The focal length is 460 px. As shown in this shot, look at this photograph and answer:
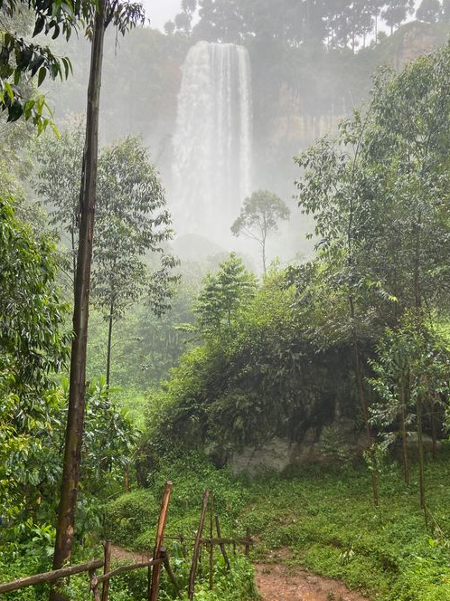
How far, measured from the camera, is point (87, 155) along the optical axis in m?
5.66

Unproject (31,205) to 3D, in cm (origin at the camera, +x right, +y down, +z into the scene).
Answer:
(-792, -389, 1840)

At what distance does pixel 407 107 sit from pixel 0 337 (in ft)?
41.9

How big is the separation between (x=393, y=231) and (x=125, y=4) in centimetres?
861

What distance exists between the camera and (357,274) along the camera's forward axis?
12393mm

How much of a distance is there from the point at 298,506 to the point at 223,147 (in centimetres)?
6200

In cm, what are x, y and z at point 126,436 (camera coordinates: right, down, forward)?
(-150, 206, 687)

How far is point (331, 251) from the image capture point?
43.6 feet

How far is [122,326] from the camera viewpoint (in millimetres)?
31537

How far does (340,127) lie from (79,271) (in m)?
9.95

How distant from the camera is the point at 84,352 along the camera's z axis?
218 inches

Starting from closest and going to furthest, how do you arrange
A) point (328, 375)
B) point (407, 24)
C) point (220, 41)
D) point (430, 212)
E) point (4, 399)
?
1. point (4, 399)
2. point (430, 212)
3. point (328, 375)
4. point (407, 24)
5. point (220, 41)

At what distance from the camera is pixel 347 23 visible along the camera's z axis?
202 ft

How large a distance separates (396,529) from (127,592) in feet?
18.8

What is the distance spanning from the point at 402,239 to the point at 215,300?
766 cm

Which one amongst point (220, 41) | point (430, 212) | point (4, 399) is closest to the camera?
point (4, 399)

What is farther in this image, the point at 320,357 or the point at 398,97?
the point at 320,357

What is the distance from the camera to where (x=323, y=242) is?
13283 mm

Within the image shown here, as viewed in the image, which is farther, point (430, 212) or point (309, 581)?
point (430, 212)

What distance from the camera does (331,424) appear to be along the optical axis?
15.3 meters

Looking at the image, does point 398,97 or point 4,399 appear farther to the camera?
point 398,97

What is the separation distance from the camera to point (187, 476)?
1490 centimetres

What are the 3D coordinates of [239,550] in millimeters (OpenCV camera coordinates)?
(324, 5942, 10892)
